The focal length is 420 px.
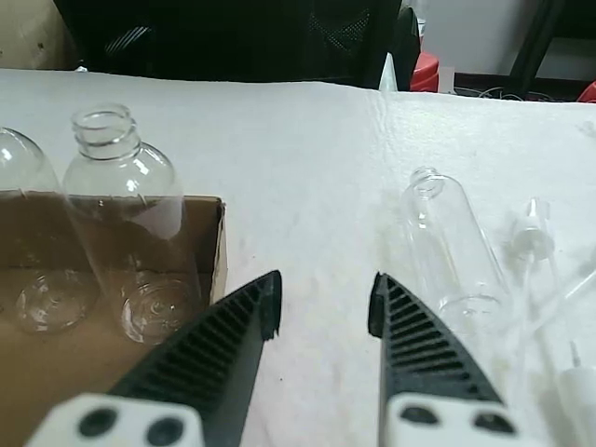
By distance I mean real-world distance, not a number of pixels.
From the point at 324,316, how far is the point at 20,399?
14.6 centimetres

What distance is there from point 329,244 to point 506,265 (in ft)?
0.37

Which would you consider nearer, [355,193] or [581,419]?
[581,419]

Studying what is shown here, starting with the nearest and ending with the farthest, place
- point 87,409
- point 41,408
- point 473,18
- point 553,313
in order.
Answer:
point 87,409, point 41,408, point 553,313, point 473,18

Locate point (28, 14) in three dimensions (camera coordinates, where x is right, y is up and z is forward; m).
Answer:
(-0.649, 0.490, 0.974)

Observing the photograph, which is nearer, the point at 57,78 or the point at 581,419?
the point at 581,419

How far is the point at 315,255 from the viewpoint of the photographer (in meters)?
0.26

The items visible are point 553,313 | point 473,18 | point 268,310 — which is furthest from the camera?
point 473,18

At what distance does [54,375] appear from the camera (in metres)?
0.19

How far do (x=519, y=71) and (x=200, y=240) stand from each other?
1.97 m

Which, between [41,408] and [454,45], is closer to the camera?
[41,408]

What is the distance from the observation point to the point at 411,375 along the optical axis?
0.08 meters

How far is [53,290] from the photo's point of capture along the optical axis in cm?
22.6

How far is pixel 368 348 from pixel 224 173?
0.17 meters

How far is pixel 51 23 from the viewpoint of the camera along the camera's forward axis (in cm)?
105.8

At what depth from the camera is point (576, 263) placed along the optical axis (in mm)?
272

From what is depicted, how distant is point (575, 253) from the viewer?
0.912 ft

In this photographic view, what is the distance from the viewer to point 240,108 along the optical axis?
1.265 feet

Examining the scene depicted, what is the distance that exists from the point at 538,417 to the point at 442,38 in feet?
6.13

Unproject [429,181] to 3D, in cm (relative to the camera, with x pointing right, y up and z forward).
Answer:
(9.5, 3.3, 32.4)

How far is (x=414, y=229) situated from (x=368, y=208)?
0.117 ft

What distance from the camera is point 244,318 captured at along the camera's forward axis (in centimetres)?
11.5

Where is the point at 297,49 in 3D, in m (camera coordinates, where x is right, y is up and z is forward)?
(-0.011, 0.235, 0.568)
